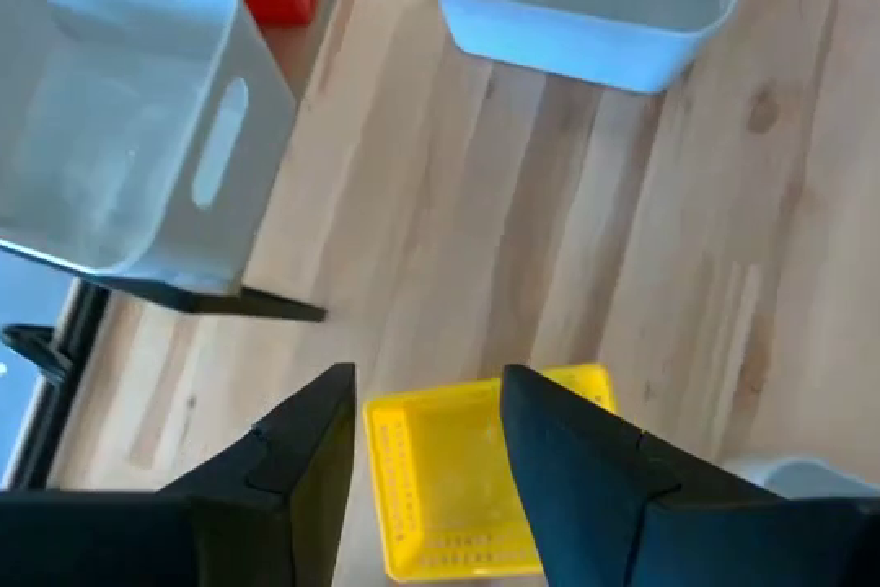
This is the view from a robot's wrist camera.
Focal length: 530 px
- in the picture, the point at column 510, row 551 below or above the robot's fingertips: below
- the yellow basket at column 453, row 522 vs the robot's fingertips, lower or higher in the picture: lower
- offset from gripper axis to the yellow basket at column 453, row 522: 1.3 inches to the right, 8.7 inches down
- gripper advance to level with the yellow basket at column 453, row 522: 7.9 inches
